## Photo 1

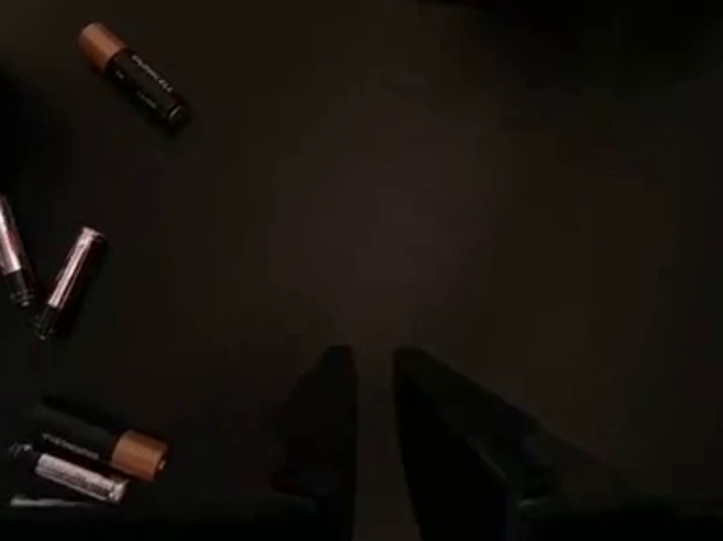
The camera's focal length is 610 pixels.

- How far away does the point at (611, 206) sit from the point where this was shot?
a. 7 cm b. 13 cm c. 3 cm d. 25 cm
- d. 25 cm
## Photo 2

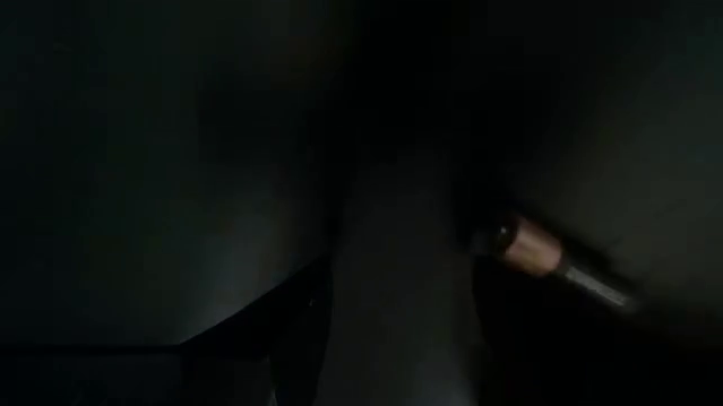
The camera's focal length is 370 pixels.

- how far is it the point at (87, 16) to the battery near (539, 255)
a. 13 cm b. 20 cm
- a. 13 cm
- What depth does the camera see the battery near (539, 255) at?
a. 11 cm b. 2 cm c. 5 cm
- a. 11 cm
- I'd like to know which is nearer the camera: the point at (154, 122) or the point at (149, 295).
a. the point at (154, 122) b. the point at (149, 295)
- a. the point at (154, 122)
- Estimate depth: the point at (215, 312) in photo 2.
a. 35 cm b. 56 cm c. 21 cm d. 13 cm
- d. 13 cm
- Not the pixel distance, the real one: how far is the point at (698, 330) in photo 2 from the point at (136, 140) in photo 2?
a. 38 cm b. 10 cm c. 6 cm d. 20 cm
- d. 20 cm
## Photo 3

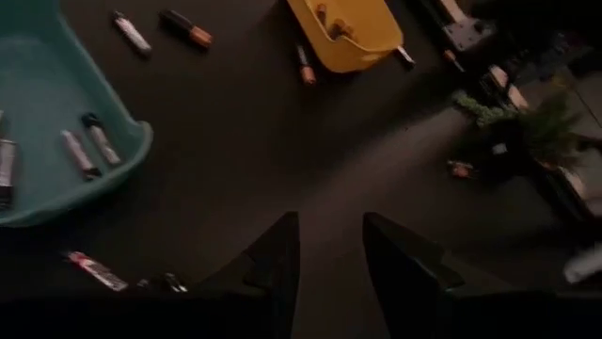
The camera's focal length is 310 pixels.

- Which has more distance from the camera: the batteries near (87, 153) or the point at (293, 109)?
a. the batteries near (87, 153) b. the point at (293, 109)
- b. the point at (293, 109)
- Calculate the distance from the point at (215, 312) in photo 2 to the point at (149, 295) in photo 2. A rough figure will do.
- 2 cm
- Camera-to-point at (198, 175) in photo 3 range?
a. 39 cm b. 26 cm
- b. 26 cm
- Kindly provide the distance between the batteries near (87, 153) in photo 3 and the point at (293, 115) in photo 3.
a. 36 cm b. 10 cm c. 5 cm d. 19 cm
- d. 19 cm
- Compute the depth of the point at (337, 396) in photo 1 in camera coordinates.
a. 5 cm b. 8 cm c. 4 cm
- b. 8 cm
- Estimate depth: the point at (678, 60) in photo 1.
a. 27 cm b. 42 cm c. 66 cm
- a. 27 cm
